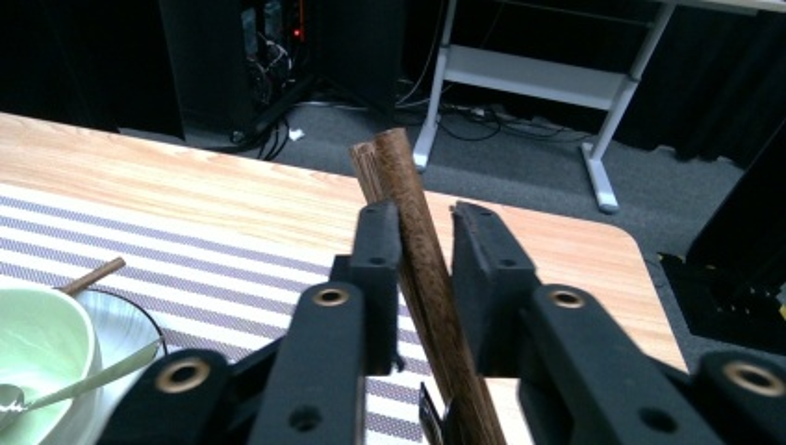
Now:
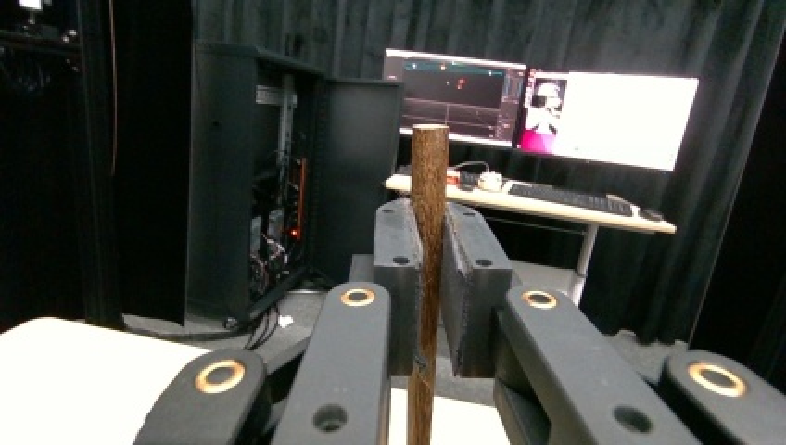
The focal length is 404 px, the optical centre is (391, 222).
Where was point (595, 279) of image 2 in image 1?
[649, 87]
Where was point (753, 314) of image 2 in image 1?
out of view
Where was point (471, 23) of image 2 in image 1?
out of view
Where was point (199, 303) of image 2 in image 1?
[198, 115]
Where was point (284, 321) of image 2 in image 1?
[295, 134]
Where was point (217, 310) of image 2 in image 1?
[220, 123]
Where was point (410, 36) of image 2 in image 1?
out of view
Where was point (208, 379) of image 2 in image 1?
on the gripper
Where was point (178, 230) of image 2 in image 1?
[152, 22]
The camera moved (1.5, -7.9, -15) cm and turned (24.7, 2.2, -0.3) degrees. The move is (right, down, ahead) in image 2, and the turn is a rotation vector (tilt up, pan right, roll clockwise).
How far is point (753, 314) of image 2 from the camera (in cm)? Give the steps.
Same point in image 1: out of view, so can't triangulate
Depth ≈ 103.1 cm
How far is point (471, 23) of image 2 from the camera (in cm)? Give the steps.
Same point in image 1: out of view, so can't triangulate
Depth ≈ 182.4 cm
